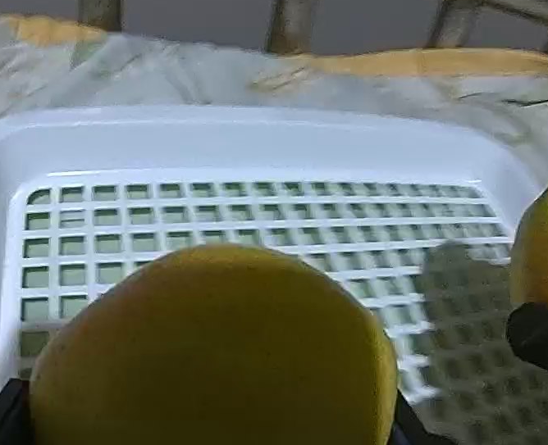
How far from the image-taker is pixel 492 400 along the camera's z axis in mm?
202

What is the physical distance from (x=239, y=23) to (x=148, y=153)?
4.061ft

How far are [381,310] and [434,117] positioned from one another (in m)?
0.194

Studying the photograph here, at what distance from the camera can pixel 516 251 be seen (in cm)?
16.8

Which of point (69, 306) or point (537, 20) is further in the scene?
point (537, 20)

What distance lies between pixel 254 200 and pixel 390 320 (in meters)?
0.088

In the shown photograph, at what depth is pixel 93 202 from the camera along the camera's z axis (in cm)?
22.0

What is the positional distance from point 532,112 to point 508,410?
0.299 metres

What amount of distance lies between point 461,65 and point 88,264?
343mm

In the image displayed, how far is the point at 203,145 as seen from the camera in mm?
249

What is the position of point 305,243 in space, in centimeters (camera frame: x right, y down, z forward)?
(1.5, 1.0, 24.1)

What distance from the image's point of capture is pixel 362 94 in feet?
1.106

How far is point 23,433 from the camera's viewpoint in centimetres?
8.4

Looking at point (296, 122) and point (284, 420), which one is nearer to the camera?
point (284, 420)

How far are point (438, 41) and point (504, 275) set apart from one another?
0.750 feet

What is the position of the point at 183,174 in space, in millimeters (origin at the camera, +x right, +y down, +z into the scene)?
(-45, -24, 248)

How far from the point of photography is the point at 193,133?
0.245 meters

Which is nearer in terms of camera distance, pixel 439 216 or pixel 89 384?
pixel 89 384

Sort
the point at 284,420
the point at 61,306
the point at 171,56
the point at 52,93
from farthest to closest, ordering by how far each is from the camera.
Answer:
the point at 171,56, the point at 52,93, the point at 61,306, the point at 284,420

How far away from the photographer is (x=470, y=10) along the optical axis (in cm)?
37.0

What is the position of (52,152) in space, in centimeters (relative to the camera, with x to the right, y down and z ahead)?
(-10.4, -3.4, 22.3)

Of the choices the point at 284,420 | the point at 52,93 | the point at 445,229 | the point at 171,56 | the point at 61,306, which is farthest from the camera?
the point at 171,56

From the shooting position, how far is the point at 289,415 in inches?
3.05
